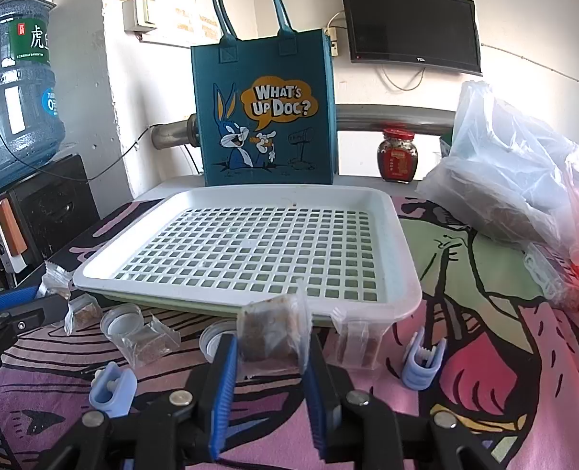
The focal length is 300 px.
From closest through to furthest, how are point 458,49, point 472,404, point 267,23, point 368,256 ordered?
1. point 472,404
2. point 368,256
3. point 458,49
4. point 267,23

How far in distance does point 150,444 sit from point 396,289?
19.8 centimetres

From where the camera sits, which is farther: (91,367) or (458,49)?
(458,49)

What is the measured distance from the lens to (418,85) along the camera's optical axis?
1354 millimetres

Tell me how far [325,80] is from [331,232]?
0.932ft

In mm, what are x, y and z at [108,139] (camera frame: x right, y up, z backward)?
(-384, 219, -526)

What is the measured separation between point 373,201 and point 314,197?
8.0 cm

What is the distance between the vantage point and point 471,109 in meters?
0.328

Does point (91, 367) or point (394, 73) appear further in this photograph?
point (394, 73)

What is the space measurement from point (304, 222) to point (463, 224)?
0.226 meters

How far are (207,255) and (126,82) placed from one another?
1.632 feet

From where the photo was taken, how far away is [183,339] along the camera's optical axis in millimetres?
209

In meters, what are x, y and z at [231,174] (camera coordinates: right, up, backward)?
(-0.111, 0.120, -0.559)

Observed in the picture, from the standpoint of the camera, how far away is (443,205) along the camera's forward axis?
395 mm

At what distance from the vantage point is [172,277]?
0.265 meters

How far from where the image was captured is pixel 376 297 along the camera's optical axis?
22.6 centimetres

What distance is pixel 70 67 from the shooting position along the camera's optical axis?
446mm

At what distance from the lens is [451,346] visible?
0.597 ft

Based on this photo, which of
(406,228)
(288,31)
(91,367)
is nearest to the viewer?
(91,367)

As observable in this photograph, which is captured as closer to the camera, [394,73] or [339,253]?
[339,253]

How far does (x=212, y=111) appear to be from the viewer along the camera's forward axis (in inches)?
20.21

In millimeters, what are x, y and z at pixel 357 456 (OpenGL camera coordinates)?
(19, -56, -58)

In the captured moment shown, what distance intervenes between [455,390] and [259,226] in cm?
27.6
